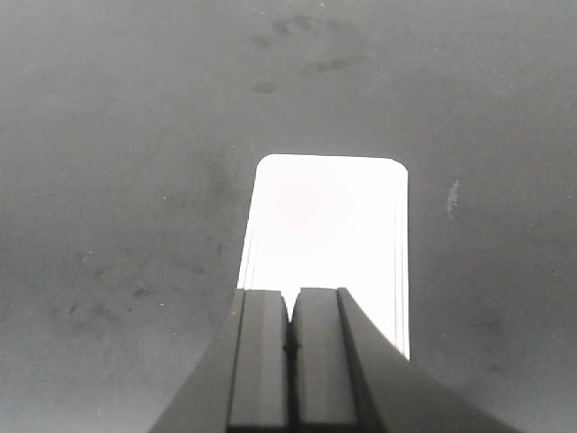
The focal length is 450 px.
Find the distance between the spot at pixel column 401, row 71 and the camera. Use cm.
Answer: 49.8 centimetres
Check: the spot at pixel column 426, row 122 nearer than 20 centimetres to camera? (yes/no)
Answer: No
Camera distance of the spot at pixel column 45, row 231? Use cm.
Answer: 44.2 centimetres
